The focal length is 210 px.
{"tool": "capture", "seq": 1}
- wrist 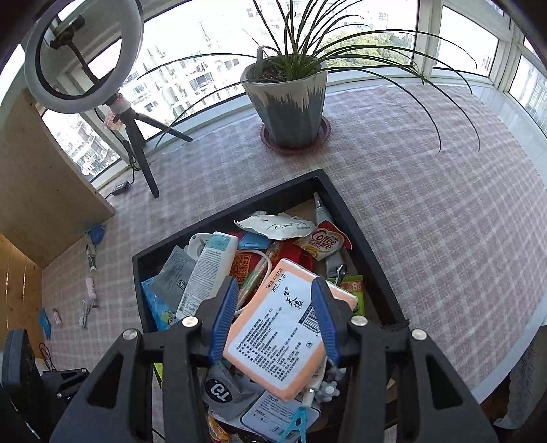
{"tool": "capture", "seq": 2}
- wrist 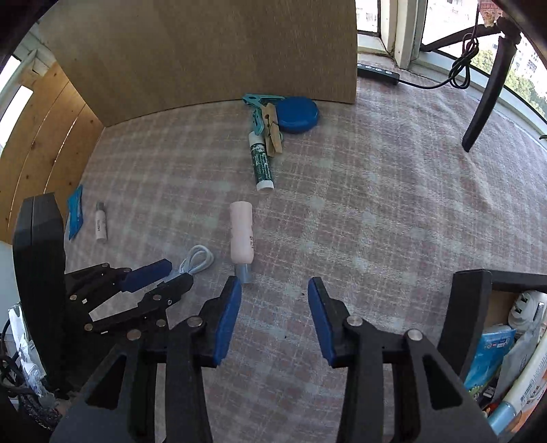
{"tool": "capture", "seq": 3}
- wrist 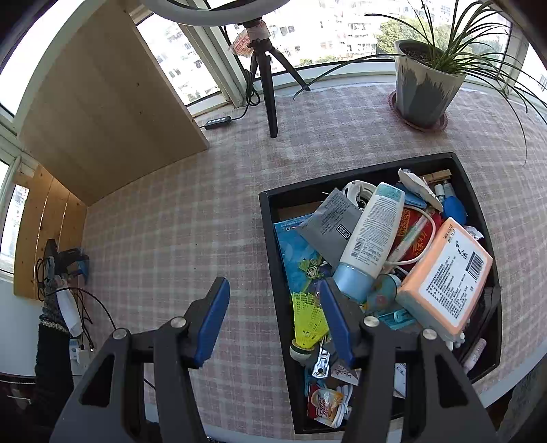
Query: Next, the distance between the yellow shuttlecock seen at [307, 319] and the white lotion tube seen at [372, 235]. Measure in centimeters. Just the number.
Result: 11.4
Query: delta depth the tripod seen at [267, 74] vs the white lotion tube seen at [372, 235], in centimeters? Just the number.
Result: 7.5
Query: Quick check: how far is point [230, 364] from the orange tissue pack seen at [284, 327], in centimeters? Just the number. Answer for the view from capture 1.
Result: 9.6
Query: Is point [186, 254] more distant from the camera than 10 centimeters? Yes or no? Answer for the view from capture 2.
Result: Yes.
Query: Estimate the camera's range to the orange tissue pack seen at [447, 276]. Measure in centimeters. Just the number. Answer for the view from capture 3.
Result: 15.3
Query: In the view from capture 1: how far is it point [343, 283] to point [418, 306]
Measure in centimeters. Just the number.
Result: 12.1
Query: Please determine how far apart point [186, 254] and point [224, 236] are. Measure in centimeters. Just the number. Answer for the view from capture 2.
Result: 4.8
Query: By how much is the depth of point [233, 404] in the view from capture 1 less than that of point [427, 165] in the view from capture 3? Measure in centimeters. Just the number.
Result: 7.0
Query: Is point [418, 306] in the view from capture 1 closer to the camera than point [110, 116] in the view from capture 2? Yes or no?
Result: Yes.
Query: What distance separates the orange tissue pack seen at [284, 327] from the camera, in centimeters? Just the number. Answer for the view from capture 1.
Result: 16.4
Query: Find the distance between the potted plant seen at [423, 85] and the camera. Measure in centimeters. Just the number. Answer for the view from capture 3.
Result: 20.5
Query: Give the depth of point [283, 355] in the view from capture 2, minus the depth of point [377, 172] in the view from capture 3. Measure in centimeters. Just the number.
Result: -9.7
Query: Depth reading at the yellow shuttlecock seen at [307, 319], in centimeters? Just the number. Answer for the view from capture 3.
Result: 21.0
